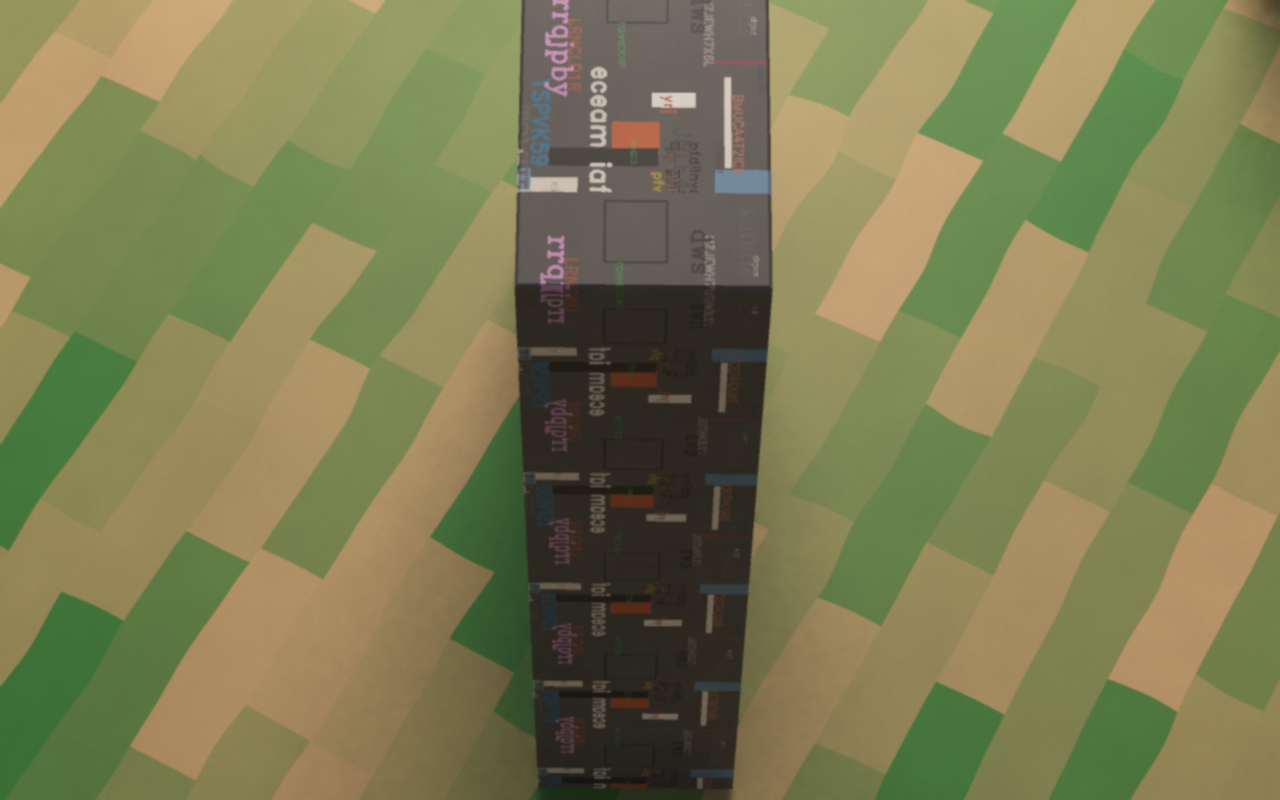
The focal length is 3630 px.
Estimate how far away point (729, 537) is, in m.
0.886
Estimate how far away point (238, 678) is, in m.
1.048
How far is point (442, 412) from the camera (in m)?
1.089
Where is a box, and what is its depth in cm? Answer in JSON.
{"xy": [641, 377], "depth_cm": 81.3}
